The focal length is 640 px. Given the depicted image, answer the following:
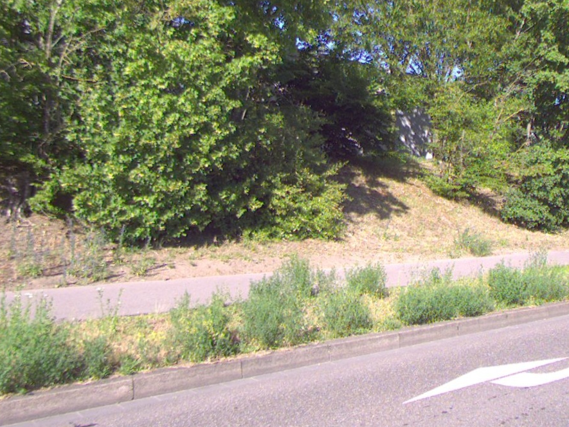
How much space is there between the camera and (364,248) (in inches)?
515

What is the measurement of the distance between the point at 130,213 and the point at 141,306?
3.00 m

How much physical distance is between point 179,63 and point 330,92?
7711 millimetres

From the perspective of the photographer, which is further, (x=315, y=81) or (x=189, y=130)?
(x=315, y=81)

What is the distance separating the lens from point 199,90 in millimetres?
10812

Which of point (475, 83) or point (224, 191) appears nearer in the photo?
point (224, 191)

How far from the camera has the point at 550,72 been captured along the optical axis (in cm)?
1604

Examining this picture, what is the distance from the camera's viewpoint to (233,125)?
11427mm

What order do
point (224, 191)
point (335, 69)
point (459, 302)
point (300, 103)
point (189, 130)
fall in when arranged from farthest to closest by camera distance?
1. point (335, 69)
2. point (300, 103)
3. point (224, 191)
4. point (189, 130)
5. point (459, 302)

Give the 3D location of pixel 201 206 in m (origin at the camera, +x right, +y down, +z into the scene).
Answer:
(-1.39, -0.11, 11.07)

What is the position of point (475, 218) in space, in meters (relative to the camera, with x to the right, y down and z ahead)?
(5.25, 0.13, 17.17)

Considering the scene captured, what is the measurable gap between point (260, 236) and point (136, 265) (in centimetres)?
296

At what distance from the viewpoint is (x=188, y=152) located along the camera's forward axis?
10528 mm

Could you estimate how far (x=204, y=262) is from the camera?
34.6 feet

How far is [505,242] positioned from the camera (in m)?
15.5

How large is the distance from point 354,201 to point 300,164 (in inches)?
114

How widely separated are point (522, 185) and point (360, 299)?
40.4ft

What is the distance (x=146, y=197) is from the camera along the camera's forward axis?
1038 cm

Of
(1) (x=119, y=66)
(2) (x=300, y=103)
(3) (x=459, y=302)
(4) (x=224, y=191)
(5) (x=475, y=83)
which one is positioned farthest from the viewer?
(5) (x=475, y=83)

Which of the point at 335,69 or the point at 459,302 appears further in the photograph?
the point at 335,69

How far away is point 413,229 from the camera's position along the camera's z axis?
1510cm

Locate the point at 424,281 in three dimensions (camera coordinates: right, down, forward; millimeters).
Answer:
(2033, 939, 9092)

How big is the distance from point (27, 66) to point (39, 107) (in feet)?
5.41
